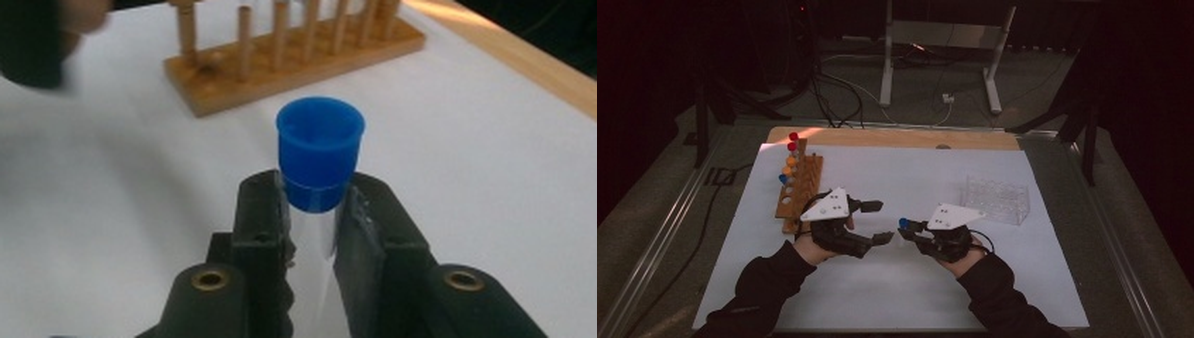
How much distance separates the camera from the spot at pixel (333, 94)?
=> 0.385 metres
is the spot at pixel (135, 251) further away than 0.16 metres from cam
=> yep
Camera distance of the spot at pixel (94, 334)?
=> 0.218 metres
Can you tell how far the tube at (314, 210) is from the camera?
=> 0.079 metres
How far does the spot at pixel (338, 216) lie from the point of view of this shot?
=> 0.085 metres
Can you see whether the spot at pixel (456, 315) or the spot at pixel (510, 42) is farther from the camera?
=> the spot at pixel (510, 42)
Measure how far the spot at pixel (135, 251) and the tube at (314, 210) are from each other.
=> 0.205 metres
